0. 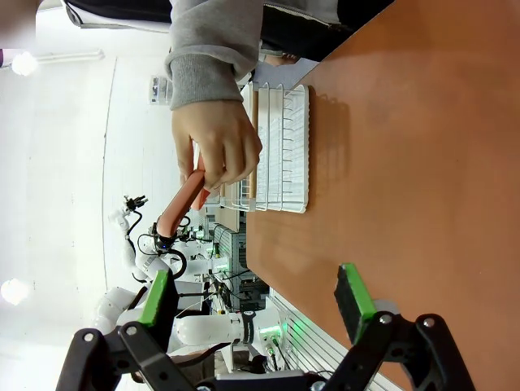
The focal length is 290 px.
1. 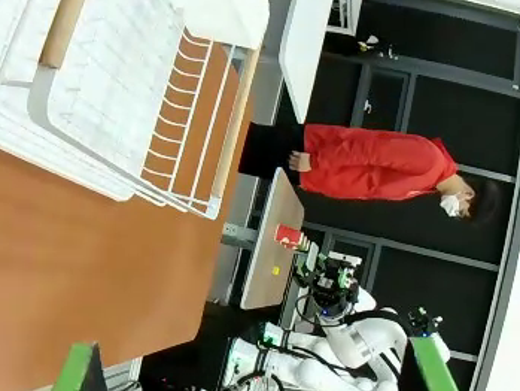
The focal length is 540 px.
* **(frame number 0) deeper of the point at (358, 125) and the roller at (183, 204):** the point at (358, 125)
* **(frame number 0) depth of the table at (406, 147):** 0.380m
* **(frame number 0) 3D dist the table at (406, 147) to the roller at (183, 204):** 0.311m
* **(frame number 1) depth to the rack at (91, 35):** 0.549m
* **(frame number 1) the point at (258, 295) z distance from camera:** 2.102m
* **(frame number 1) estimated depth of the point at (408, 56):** 3.865m
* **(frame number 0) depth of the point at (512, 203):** 0.220m
